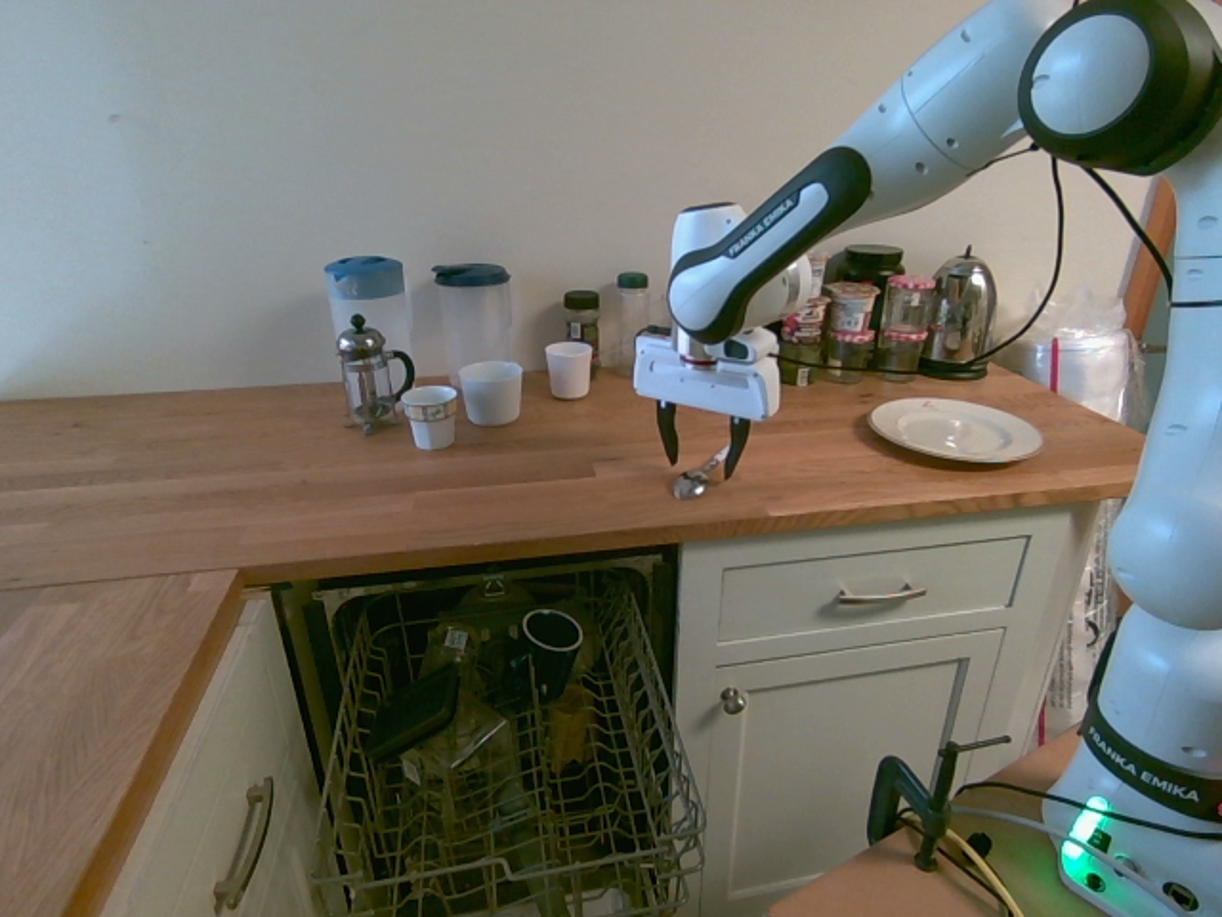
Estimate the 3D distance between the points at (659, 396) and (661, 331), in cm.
8.7
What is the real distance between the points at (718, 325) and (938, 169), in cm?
24.2
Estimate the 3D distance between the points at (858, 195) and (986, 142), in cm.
10.3
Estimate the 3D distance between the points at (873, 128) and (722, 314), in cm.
21.3
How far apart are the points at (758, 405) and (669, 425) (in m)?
0.145
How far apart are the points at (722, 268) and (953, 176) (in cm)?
21.7
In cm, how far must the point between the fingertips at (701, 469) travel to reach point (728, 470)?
4.8
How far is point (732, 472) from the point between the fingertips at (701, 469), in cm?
5.1
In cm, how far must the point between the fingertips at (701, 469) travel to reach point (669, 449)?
5.2
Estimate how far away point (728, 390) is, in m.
0.956
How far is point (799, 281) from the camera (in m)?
0.833
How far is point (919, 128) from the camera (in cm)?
63.1
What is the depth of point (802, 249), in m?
0.707
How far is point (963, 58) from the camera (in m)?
0.591
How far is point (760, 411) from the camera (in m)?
0.939
